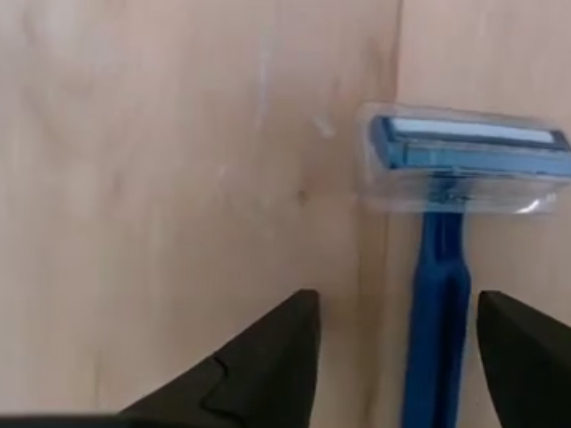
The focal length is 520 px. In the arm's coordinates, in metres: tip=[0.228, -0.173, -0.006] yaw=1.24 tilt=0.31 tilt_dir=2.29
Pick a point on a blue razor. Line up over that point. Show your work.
Blue razor: pixel (446, 270)
Spot straight below the gripper: (398, 314)
Error right in the image ≈ 0.010 m
Error up in the image ≈ 0.010 m
Image right, in the arm's axes = (cos(yaw), sin(yaw)) = (cos(1.24), sin(1.24)) = (0.325, 0.946)
Image up, in the arm's axes = (-sin(yaw), cos(yaw)) = (-0.946, 0.325)
Move = error right * image right + error up * image up = 0.010 * (0.325, 0.946) + 0.010 * (-0.946, 0.325) = (-0.006, 0.013) m
New position = tip + move = (0.228, -0.173) + (-0.006, 0.013) = (0.222, -0.160) m
Distance to move = sqrt((-0.006)^2 + 0.013^2) = 0.014 m
Already lined up (within 0.02 m)? 0.014 < 0.02, so yes
